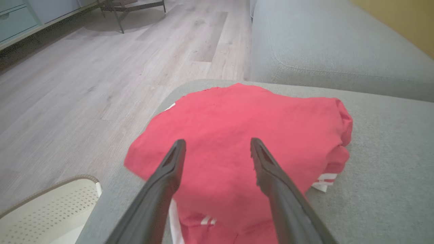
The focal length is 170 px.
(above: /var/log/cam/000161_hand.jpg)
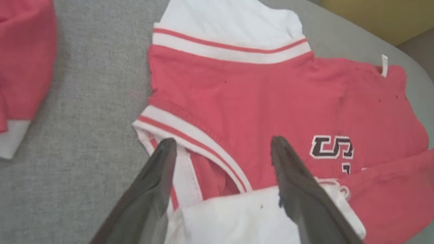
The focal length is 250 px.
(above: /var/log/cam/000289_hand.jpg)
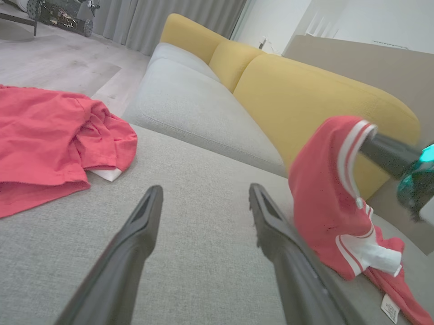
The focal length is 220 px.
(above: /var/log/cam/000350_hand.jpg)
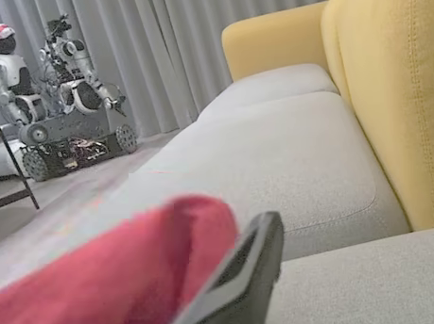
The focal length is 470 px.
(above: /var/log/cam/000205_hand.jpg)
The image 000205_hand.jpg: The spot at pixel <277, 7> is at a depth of 3.647 meters.
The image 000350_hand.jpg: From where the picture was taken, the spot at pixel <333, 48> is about 1.330 meters away.
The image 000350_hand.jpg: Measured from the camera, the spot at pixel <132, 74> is 2.136 meters away.
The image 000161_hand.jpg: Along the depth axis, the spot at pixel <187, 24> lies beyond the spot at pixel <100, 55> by 0.415 meters.
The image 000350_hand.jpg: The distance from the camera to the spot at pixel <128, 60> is 2.532 meters.
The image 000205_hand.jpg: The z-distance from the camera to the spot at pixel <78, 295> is 0.257 meters.
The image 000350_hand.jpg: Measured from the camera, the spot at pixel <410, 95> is 0.858 meters away.
